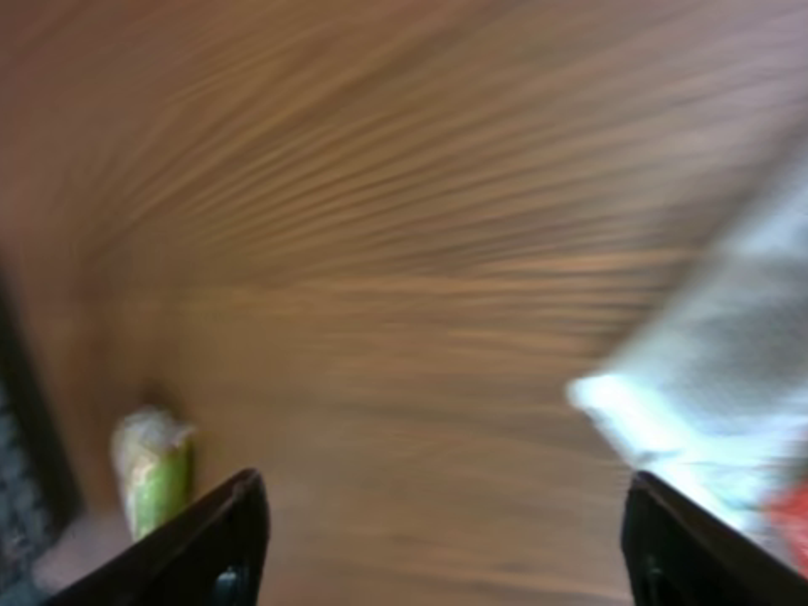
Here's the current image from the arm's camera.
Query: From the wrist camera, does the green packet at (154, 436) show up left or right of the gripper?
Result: left
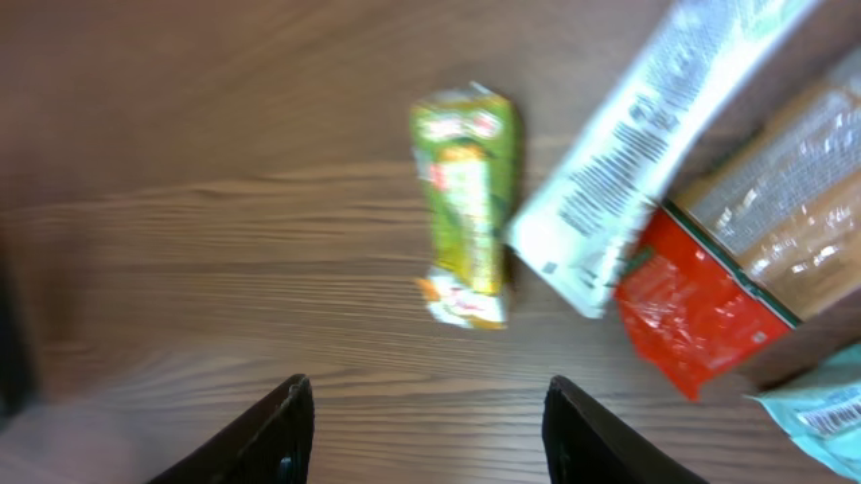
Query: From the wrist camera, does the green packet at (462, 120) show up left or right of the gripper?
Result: right
